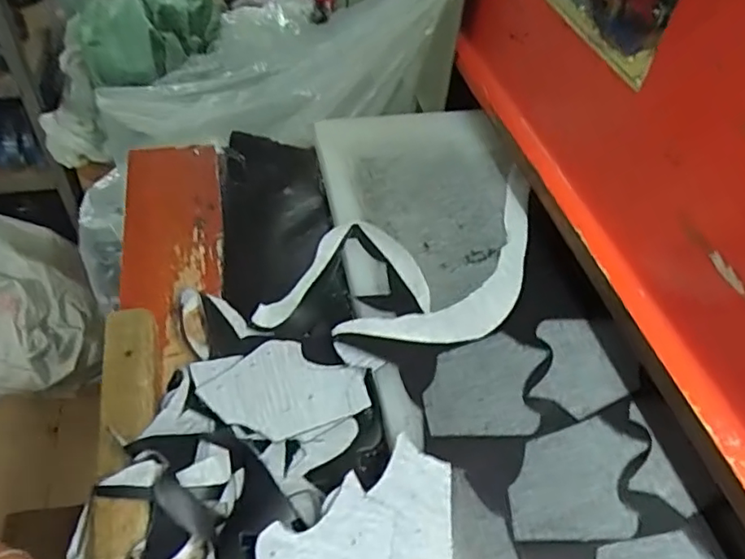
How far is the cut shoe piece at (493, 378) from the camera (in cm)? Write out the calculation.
Edge pixels: (425, 415), (539, 415)
Physical size: about 10.8 cm
Apparent size = 539 - 425 = 114 px
Focal length: about 590 px
Depth = focal length * physical size / apparent size = 590 * 10.8 / 114 = 55.9 cm
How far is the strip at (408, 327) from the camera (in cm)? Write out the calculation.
Edge pixels: (252, 320), (527, 231)
Physical size: about 33.2 cm
Apparent size = sqrt((527 - 252)^2 + (320 - 231)^2) = 289 px
Depth = focal length * physical size / apparent size = 590 * 33.2 / 289 = 67.8 cm
